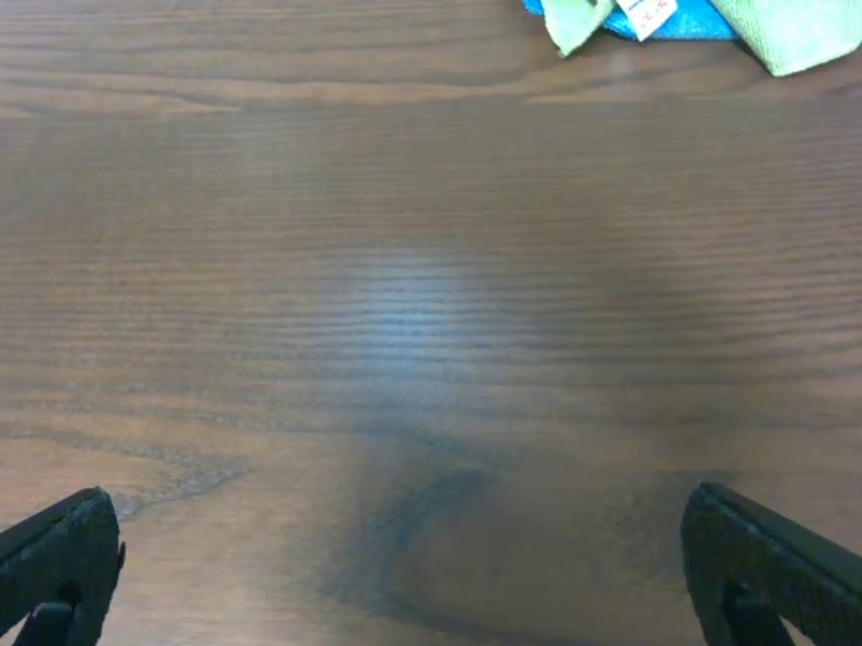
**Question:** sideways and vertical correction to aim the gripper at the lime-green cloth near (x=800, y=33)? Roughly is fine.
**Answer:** 19 centimeters to the right and 8 centimeters up, then it's aligned.

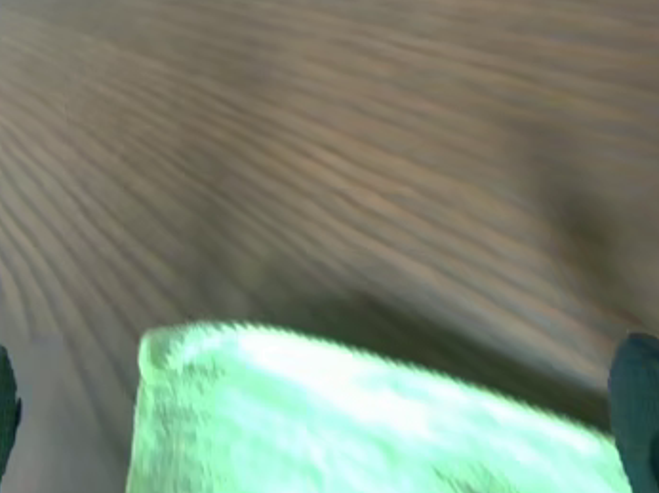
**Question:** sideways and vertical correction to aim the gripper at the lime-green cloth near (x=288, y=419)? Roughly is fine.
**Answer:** 0 centimeters to the left and 6 centimeters down, then it's aligned.

